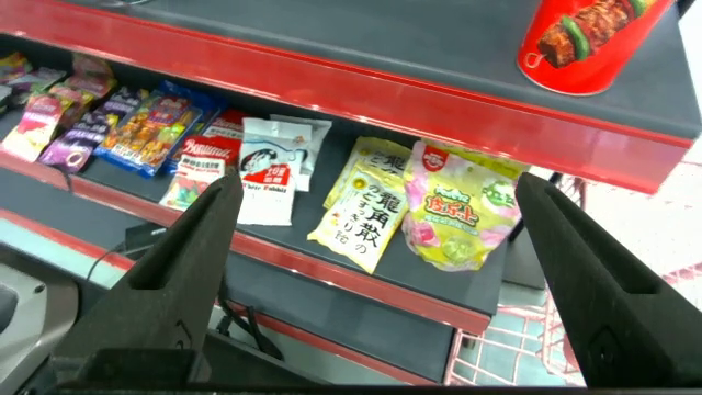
quick check: the point at (337,225) or the point at (512,96) closer to cam? Answer: point at (512,96)
Nearer to camera: the point at (38,71), or the point at (273,172)? Answer: point at (273,172)
Depth estimate for the point at (54,143), please. Answer in centimeters. Number only. Answer: 79
